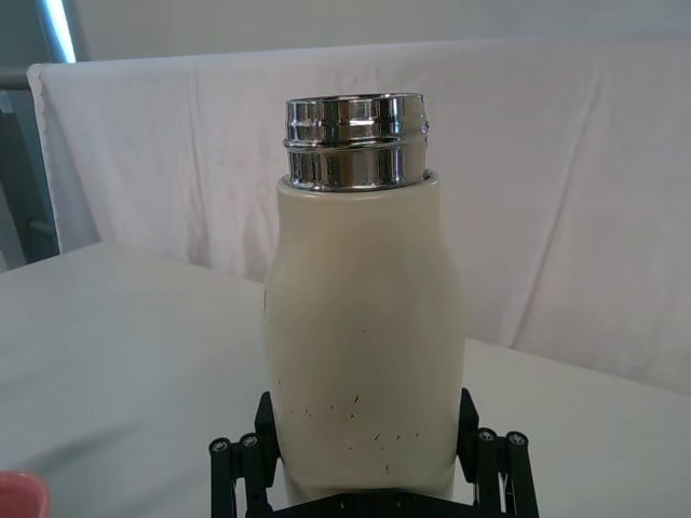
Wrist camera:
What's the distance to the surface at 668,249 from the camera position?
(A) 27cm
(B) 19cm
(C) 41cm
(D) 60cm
C
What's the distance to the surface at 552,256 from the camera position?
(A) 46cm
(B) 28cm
A
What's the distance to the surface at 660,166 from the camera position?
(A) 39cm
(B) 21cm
A
